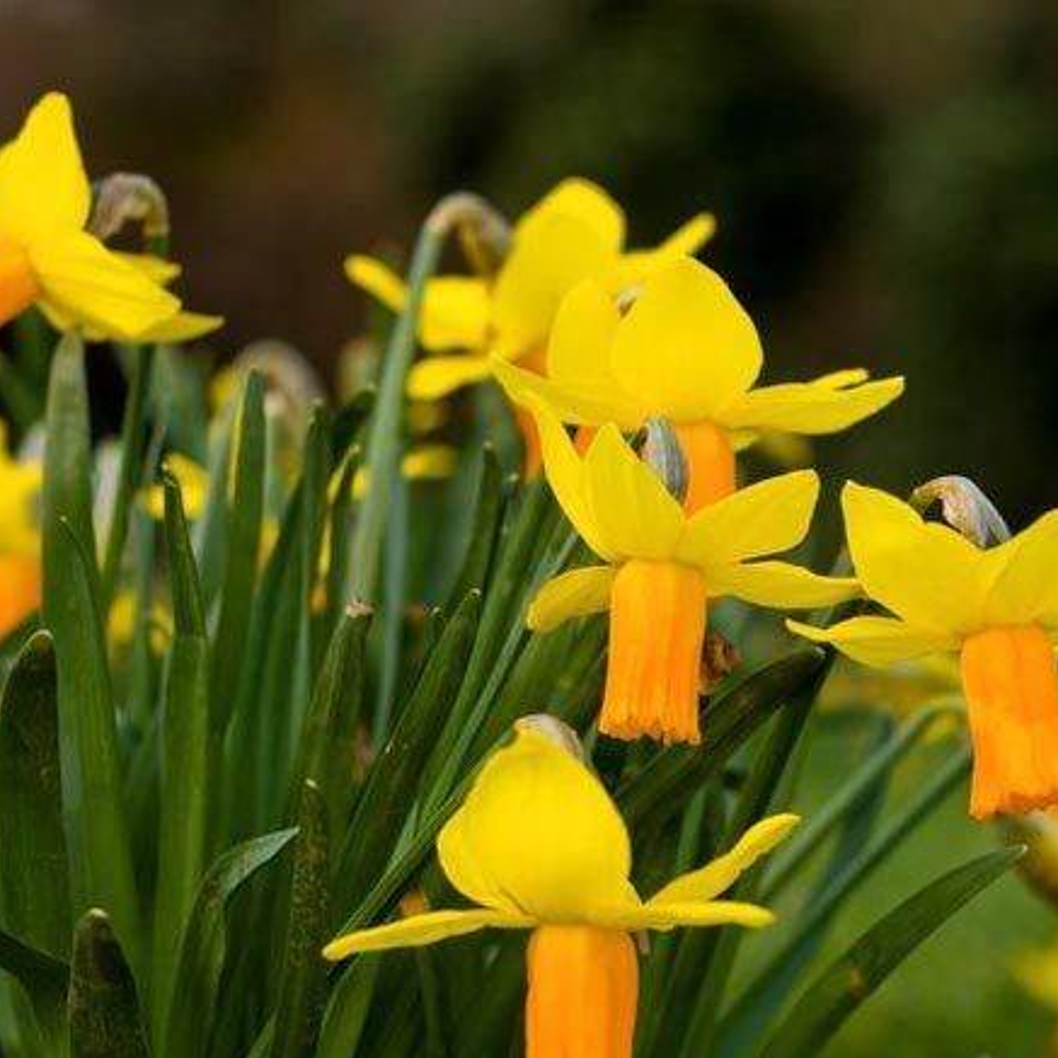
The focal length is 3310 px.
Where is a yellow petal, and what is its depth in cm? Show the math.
Location: (420, 930)
Edges: (320, 952), (531, 921)
Apparent size = sqrt((531 - 320)**2 + (952 - 921)**2) = 213 px
Real size ~ 2.8 cm
Depth = focal length * real size / apparent size = 3310 * 2.8 / 213 = 43.5 cm
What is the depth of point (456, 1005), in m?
0.500
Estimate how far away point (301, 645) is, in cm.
53.7
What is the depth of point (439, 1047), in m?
0.489
